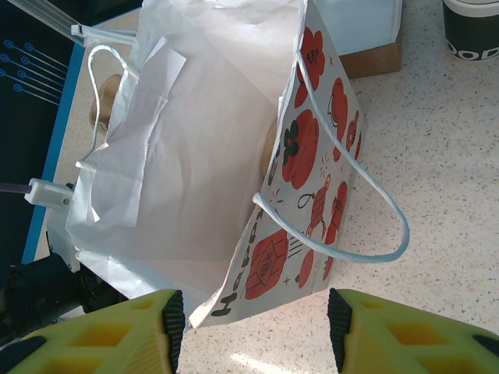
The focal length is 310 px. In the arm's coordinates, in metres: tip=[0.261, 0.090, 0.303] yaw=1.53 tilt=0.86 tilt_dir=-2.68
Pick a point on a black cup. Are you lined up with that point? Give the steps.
Black cup: pixel (472, 23)
Going straight down, the gripper lands at: (380, 280)
Offset right in the picture ≈ 0.114 m
Offset up in the picture ≈ 0.226 m
Picture right, in the arm's axes = (cos(yaw), sin(yaw)) = (cos(1.53), sin(1.53)) = (0.041, 0.999)
Picture up, in the arm's axes = (-sin(yaw), cos(yaw)) = (-0.999, 0.041)
Move = offset right × picture right + offset up × picture up = 0.114 × (0.041, 0.999) + 0.226 × (-0.999, 0.041) = (-0.221, 0.123) m
Goal = tip + move = (0.261, 0.090) + (-0.221, 0.123) = (0.040, 0.213) m
Distance to move = √((-0.221)² + 0.123²) = 0.253 m
Lined up (within 0.02 m)? 0.253 ≥ 0.02, so no
